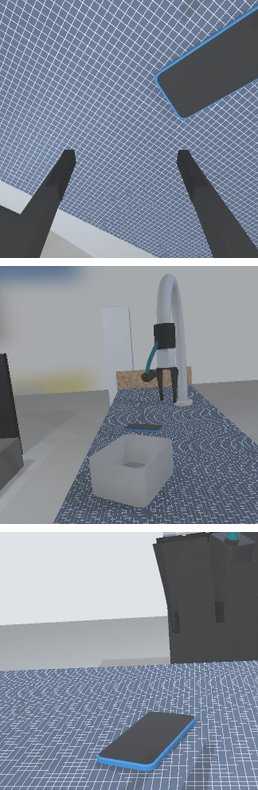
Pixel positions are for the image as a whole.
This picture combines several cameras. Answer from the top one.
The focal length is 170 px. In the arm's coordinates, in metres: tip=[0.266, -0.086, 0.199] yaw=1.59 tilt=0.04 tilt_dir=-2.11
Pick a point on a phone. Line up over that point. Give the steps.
Phone: pixel (233, 56)
Going straight down, the gripper lands at: (129, 96)
Error right in the image: about 0.109 m
Error up in the image: about 0.048 m
Image right, in the arm's axes = (cos(yaw), sin(yaw)) = (cos(1.59), sin(1.59)) = (-0.019, 1.000)
Image up, in the arm's axes = (-sin(yaw), cos(yaw)) = (-1.000, -0.019)
Move = error right * image right + error up * image up = 0.109 * (-0.019, 1.000) + 0.048 * (-1.000, -0.019) = (-0.050, 0.108) m
New position = tip + move = (0.266, -0.086) + (-0.050, 0.108) = (0.216, 0.022) m
Distance to move = sqrt((-0.050)^2 + 0.108^2) = 0.119 m
Lined up to begin with (within 0.02 m)? 0.119 >= 0.02, so no
